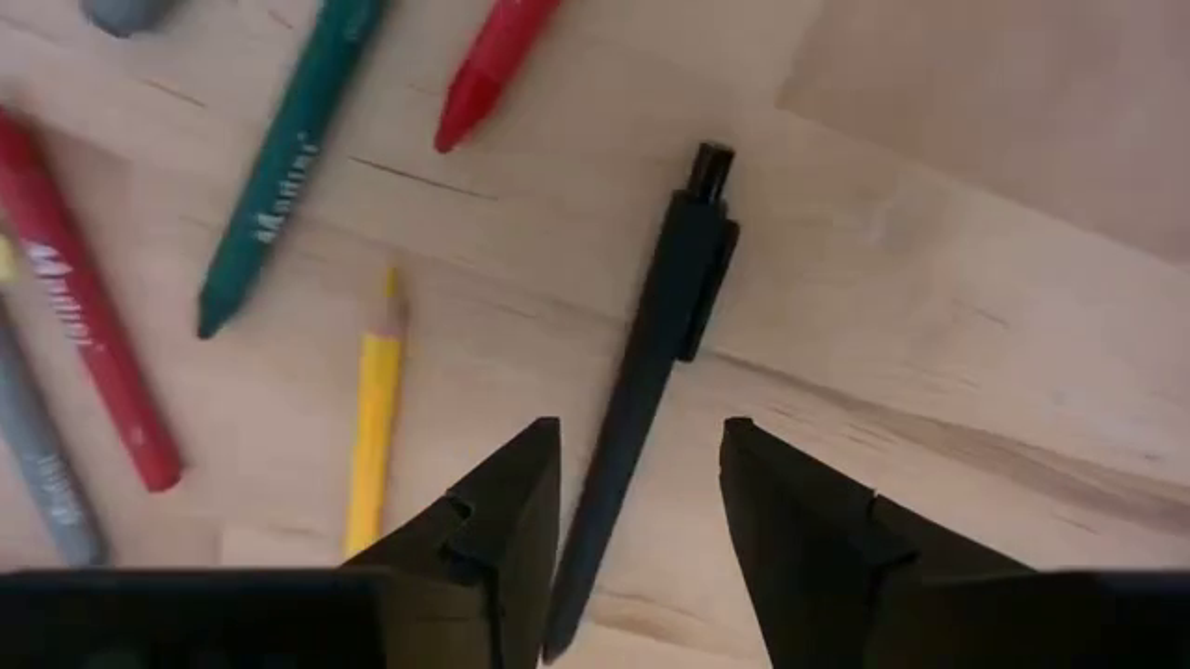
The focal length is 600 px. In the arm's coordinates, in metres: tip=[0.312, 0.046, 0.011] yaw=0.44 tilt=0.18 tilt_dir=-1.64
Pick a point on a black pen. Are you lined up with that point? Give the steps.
Black pen: at (640, 380)
Spot straight below the gripper: (648, 391)
Error right in the picture ≈ -0.002 m
Error up in the picture ≈ 0.002 m
Picture right, in the arm's axes = (cos(yaw), sin(yaw)) = (cos(0.44), sin(0.44)) = (0.905, 0.426)
Picture up, in the arm's axes = (-sin(yaw), cos(yaw)) = (-0.426, 0.905)
Move = error right × picture right + error up × picture up = -0.002 × (0.905, 0.426) + 0.002 × (-0.426, 0.905) = (-0.003, 0.001) m
Goal = tip + move = (0.312, 0.046) + (-0.003, 0.001) = (0.309, 0.047) m
Length of the move = √((-0.003)² + 0.001²) = 0.003 m
Lined up (within 0.02 m)? 0.003 < 0.02, so yes
